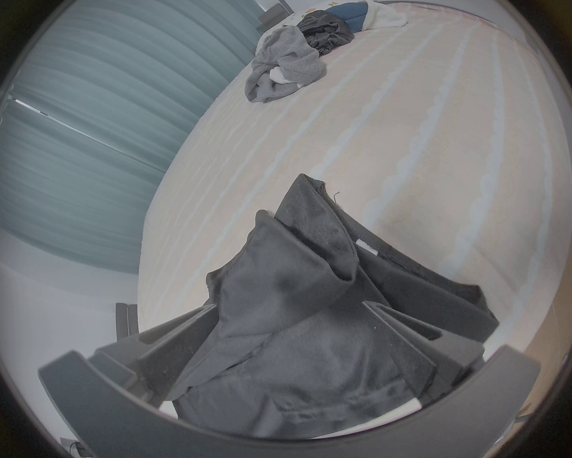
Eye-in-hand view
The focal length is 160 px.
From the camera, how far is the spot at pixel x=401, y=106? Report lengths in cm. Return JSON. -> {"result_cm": 13.1}
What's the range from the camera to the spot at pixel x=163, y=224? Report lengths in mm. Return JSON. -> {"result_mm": 545}
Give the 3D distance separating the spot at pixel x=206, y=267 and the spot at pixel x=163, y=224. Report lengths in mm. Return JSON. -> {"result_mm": 479}
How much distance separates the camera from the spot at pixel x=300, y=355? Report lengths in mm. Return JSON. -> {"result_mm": 120}
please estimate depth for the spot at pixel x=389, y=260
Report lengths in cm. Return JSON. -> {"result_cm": 11.0}
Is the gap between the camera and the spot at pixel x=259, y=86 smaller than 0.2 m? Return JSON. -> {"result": false}
